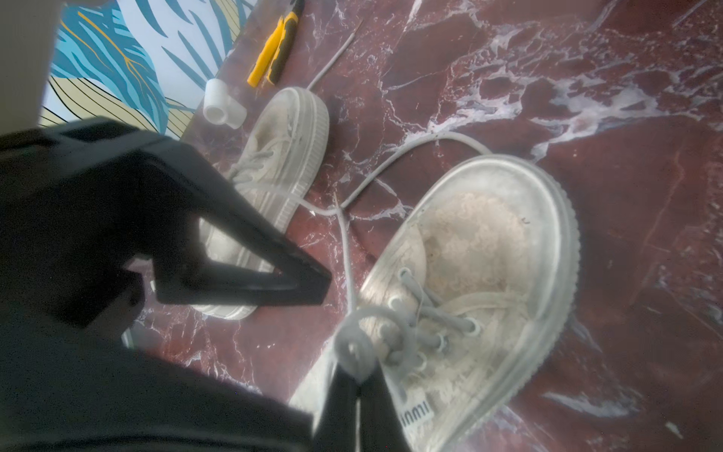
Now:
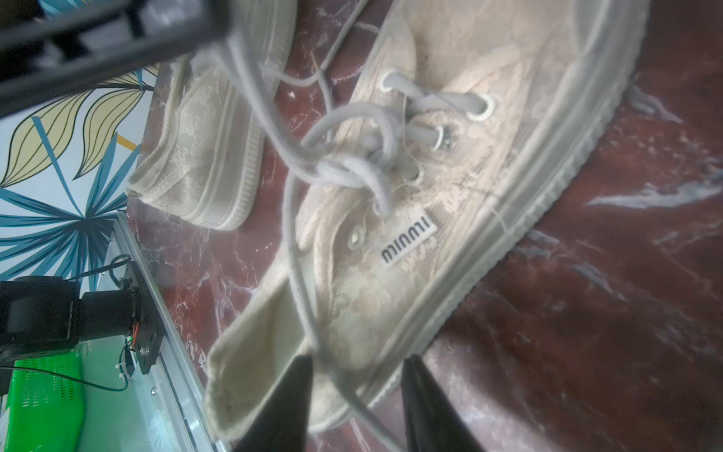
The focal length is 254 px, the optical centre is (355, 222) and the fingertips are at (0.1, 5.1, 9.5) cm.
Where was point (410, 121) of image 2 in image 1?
[420, 321]
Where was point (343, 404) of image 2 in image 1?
out of view
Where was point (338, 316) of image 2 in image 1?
out of view
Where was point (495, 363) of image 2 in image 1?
out of view
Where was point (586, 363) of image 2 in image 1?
out of view
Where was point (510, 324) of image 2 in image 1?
out of view
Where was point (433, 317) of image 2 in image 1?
out of view
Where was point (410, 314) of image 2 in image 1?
out of view
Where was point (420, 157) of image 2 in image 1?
[424, 351]
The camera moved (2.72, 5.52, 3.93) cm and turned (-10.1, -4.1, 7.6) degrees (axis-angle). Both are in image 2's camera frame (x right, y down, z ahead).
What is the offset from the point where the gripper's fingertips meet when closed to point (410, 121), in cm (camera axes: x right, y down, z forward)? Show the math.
In image 1: (420, 321)
Lens distortion: small, but non-square pixels can throw off triangulation
Depth: about 9.7 cm
Right of the camera: about 2.1 cm
Down from the camera: about -3.6 cm
Offset = (right, down, depth) - fingertips = (2.1, -3.6, 9.7) - (0.1, 5.1, 9.5) = (2.0, -8.7, 0.2) cm
Between the fingers? no
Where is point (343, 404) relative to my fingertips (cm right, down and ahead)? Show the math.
In image 1: out of view, so can't triangulate
Depth: about 10.1 cm
Right of the camera: about -0.5 cm
Down from the camera: about 6.8 cm
Offset = (right, down, depth) - fingertips = (-0.5, 6.8, 10.1) - (0.1, 5.1, 9.5) = (-0.6, 1.7, 0.6) cm
Between the fingers? maybe
